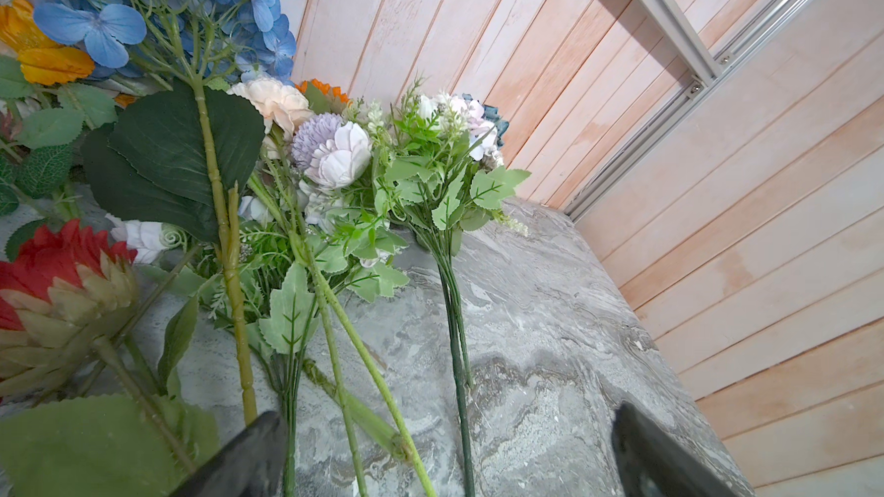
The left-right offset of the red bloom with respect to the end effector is 182mm left.
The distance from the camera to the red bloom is 157mm.
